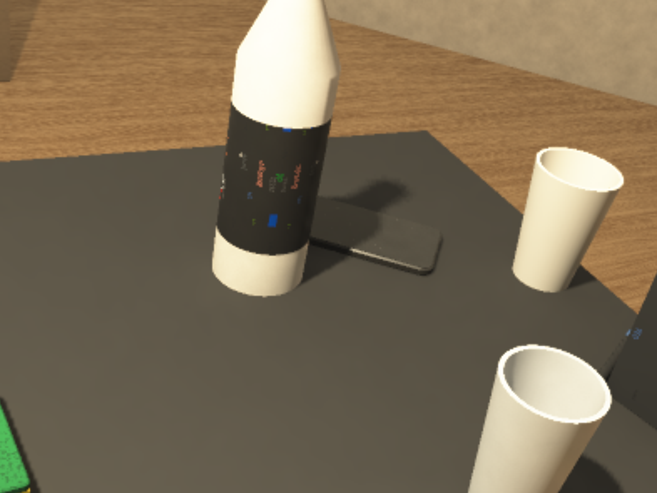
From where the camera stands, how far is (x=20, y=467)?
0.49 m

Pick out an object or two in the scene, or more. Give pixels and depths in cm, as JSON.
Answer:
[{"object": "bottle", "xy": [280, 116], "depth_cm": 63.9}, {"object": "phone", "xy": [375, 236], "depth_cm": 81.5}, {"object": "cup", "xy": [532, 438], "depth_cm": 49.6}]

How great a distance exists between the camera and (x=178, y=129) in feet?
8.06

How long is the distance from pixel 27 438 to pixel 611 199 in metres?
0.49

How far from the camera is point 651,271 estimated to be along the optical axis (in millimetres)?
2248

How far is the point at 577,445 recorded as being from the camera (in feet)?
1.64

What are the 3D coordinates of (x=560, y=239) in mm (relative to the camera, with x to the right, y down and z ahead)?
(198, -6, 766)

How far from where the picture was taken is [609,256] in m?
2.28

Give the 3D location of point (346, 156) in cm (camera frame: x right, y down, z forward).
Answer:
(2.0, -9.6, 95.8)

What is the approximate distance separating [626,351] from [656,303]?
0.05 meters

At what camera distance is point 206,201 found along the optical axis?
32.77 inches

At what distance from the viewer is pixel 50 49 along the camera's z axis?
9.056 feet

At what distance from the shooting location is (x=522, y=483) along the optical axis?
51.7 cm
